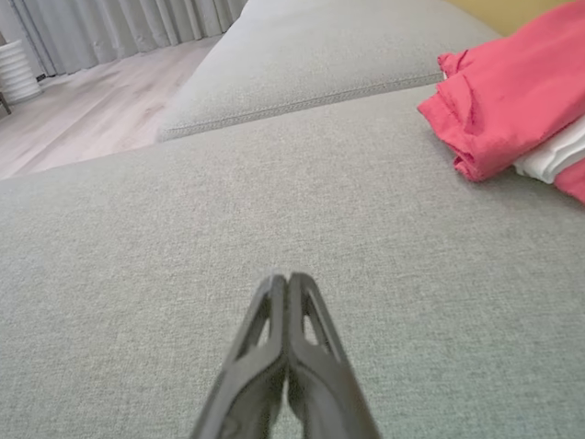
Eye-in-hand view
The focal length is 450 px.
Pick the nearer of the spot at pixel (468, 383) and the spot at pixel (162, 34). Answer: the spot at pixel (468, 383)
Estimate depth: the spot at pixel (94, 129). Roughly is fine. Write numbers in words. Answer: two hundred four centimetres
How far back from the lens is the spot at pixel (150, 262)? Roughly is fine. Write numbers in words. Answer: twenty-six centimetres
